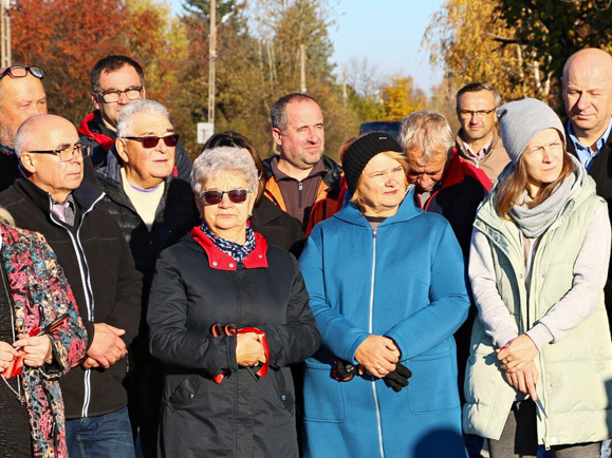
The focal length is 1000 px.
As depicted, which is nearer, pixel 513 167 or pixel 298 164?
pixel 513 167

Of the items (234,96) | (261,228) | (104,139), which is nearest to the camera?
(261,228)

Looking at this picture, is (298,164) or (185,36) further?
(185,36)

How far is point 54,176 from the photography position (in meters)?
4.58

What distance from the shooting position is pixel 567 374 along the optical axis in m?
4.38

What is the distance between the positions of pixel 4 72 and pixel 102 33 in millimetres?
35313

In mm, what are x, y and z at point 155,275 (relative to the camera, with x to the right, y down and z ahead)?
(-665, 209, 4442)

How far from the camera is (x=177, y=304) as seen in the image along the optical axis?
440 cm

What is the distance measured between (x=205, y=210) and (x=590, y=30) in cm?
1297

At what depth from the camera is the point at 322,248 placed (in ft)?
15.9

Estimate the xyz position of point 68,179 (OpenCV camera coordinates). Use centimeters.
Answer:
(-108, -22, 458)

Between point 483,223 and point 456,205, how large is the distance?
2.64 ft

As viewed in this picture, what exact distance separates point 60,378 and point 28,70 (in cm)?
203

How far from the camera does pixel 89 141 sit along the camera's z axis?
612 cm

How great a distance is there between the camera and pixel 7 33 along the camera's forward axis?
2822 cm

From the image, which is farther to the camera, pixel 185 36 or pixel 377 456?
pixel 185 36

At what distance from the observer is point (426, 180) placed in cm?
565

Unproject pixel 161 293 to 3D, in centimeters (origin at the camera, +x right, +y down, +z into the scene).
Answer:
(-64, 29, 440)

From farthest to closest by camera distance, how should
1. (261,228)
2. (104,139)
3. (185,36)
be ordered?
(185,36), (104,139), (261,228)

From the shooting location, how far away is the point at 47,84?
1469 inches

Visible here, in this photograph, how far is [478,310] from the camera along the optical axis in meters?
4.59

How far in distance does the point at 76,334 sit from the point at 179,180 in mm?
1605

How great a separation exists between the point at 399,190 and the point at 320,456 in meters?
1.32
